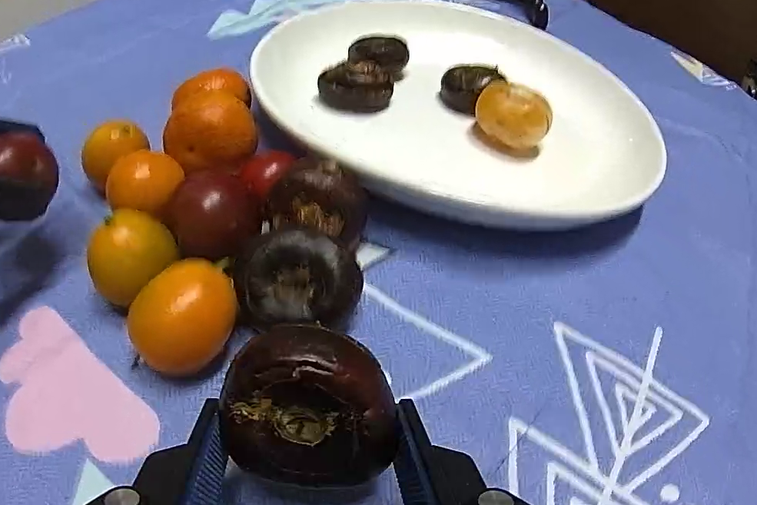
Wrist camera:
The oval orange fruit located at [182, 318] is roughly 40 mm across.
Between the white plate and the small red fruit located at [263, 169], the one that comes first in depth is the small red fruit.
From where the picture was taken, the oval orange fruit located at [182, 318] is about 146 mm away.
